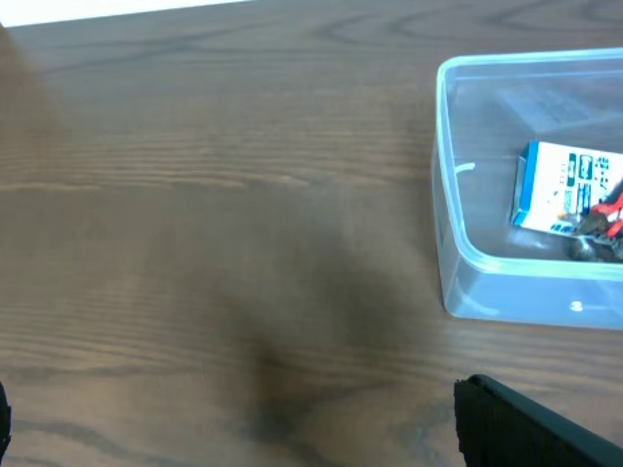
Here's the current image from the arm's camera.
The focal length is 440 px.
how far the container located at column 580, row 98 from gripper fingers
I need it in centimetres.
Answer: roughly 39.3 cm
